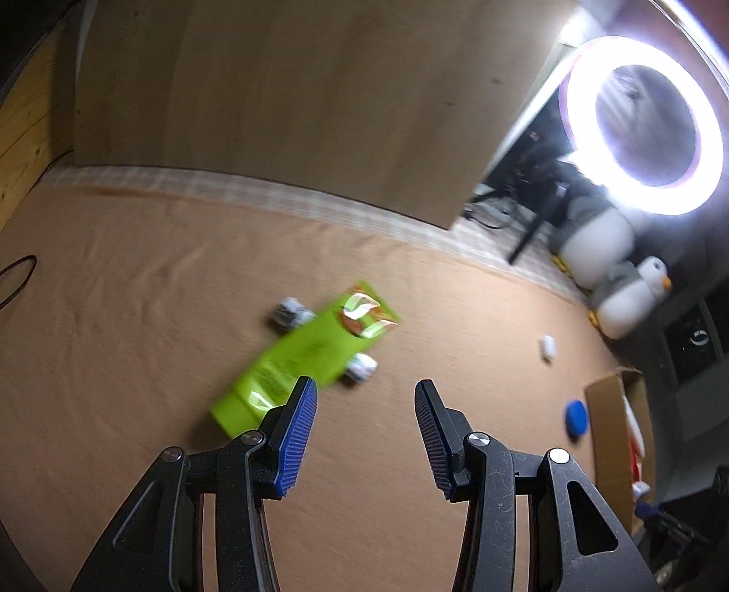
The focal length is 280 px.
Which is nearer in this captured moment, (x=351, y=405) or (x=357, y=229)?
(x=351, y=405)

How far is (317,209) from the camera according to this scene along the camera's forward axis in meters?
0.29

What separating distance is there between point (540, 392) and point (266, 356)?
0.30m

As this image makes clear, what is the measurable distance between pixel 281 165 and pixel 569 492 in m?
0.35

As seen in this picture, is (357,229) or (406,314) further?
(357,229)

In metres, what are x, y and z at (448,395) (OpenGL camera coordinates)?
(0.072, -0.075, -0.230)

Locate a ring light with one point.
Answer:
[647,123]

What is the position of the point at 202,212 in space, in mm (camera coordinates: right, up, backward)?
(-161, 97, -231)

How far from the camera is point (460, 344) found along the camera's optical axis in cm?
26.5

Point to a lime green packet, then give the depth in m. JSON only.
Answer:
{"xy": [301, 360], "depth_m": 0.180}

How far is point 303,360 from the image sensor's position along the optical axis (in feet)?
0.59

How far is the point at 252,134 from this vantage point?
0.24 meters

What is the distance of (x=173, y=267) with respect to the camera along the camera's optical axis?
19.3 centimetres

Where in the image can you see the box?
(611, 419)

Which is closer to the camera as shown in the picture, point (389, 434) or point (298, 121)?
point (389, 434)

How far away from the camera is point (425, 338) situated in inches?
9.95

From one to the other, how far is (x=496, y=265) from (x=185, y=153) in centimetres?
43.8

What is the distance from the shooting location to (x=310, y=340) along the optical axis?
0.19 meters

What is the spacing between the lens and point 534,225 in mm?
361

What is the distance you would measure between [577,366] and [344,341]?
376 mm
